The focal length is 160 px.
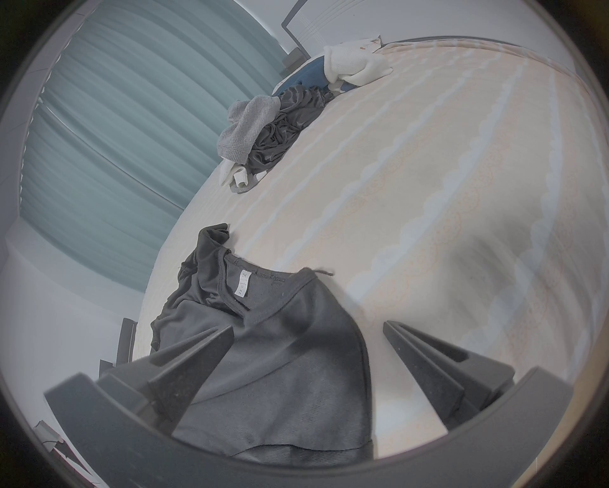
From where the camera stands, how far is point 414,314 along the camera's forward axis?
3.20 inches

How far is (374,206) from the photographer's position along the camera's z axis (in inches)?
5.24

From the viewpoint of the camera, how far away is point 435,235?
93 millimetres

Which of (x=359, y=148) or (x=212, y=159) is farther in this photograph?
(x=212, y=159)

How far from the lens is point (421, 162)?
0.120 metres

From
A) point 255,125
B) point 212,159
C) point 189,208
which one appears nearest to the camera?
point 255,125

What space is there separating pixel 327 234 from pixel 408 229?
2.75 inches

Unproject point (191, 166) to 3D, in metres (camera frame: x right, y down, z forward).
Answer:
(-1.019, -0.702, 1.222)

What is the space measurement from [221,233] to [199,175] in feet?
4.798

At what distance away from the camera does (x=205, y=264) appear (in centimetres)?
22.1

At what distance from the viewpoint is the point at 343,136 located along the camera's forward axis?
0.214 metres

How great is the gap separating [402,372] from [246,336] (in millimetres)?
116

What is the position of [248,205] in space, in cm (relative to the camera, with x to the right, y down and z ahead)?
(-10.1, -7.0, 29.0)

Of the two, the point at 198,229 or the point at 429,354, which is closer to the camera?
the point at 429,354

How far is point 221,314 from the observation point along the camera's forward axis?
16.6 cm

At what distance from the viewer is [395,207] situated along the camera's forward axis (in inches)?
4.74

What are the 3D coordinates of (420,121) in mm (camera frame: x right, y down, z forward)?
(136, -143, 139)

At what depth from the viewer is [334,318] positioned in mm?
103

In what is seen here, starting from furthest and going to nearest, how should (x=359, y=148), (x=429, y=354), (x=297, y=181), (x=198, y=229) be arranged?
(x=198, y=229), (x=297, y=181), (x=359, y=148), (x=429, y=354)

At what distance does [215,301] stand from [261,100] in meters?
0.380

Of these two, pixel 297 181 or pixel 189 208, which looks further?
pixel 189 208

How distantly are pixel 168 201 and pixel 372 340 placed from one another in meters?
1.900

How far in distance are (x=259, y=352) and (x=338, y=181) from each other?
182 millimetres
